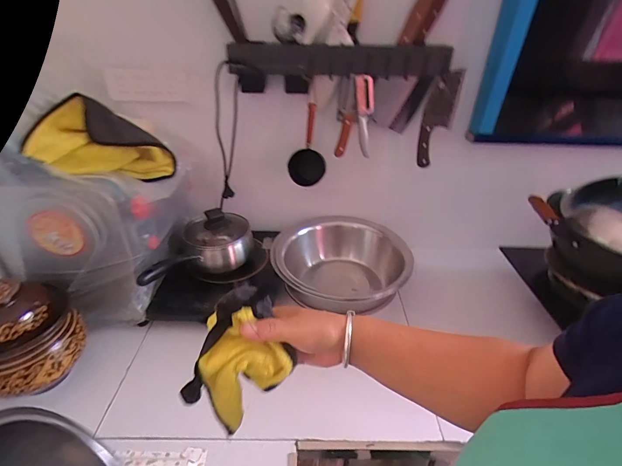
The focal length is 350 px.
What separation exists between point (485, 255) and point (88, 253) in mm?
1026

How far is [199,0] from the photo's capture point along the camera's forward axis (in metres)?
0.725

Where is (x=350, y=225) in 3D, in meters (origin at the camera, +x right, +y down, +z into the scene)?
(0.116, -0.022, 1.011)

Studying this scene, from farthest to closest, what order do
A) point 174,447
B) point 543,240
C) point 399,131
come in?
point 543,240 → point 399,131 → point 174,447

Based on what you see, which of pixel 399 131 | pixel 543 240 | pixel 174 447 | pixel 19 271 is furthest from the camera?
pixel 543 240

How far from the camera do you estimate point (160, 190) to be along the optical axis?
68.0cm

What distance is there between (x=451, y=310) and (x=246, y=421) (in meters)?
0.726

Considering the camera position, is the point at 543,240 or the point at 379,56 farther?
the point at 543,240

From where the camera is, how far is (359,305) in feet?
2.517

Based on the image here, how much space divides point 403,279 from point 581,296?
37.0cm

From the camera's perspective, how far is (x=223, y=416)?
0.368 metres

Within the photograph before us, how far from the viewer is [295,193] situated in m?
1.047

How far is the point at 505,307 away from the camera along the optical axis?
1064 millimetres

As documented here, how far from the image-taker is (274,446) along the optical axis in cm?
59.8

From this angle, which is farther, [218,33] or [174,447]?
[218,33]

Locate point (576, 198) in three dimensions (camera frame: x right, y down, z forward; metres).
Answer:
(0.578, -0.075, 0.758)

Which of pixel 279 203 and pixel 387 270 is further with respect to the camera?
pixel 279 203

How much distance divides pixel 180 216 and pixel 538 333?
111.1cm

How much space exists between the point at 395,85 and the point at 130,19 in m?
0.601

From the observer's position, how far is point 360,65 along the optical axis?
839 mm

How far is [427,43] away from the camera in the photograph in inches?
31.03

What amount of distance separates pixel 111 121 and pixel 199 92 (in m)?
0.241

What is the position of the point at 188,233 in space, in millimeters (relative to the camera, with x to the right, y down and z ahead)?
(-334, 1, 947)
